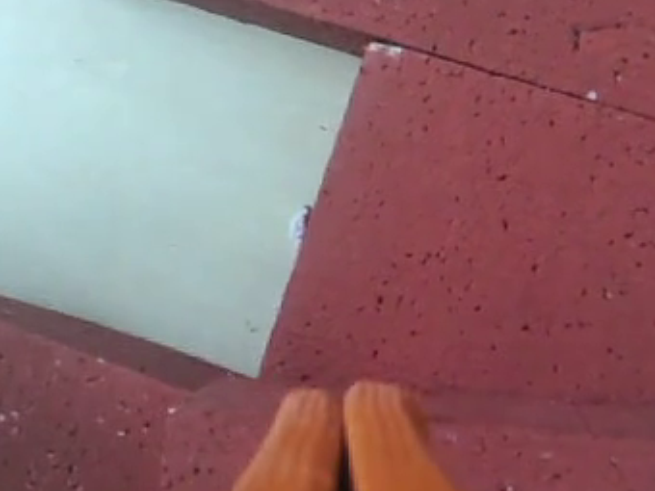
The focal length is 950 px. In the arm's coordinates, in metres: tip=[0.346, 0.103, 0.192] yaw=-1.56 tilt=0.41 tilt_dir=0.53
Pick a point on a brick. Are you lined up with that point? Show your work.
Brick: at (515, 237)
Going straight down, the gripper lands at: (455, 313)
Offset right in the picture ≈ 0.016 m
Offset up in the picture ≈ 0.023 m
Picture right, in the arm's axes = (cos(yaw), sin(yaw)) = (cos(-1.56), sin(-1.56)) = (0.011, -1.000)
Picture up, in the arm's axes = (-sin(yaw), cos(yaw)) = (1.000, 0.011)
Move = offset right · picture right + offset up · picture up = 0.016 · (0.011, -1.000) + 0.023 · (1.000, 0.011) = (0.023, -0.016) m
Goal = tip + move = (0.346, 0.103) + (0.023, -0.016) = (0.369, 0.087) m
Length of the move = √(0.023² + (-0.016)²) = 0.028 m
Lined up (within 0.02 m)? 0.028 ≥ 0.02, so no
